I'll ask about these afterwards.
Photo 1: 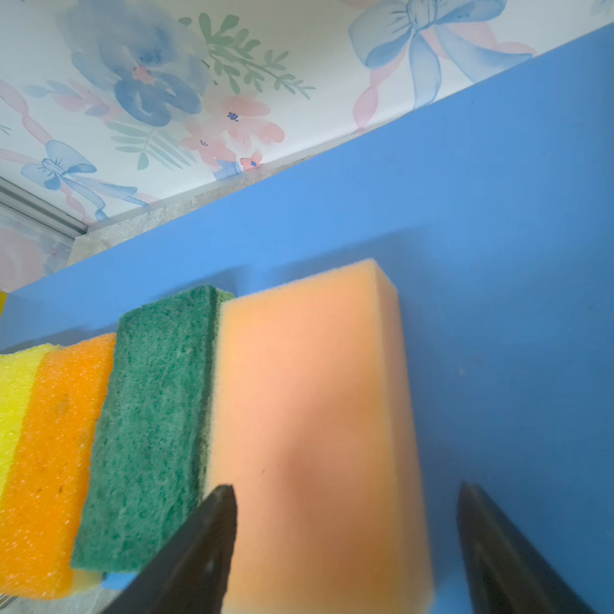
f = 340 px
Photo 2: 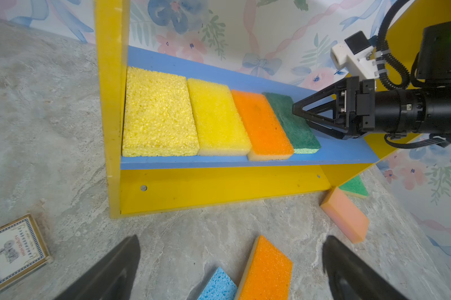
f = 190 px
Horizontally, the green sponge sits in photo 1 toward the left.
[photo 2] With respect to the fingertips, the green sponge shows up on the right side of the frame.
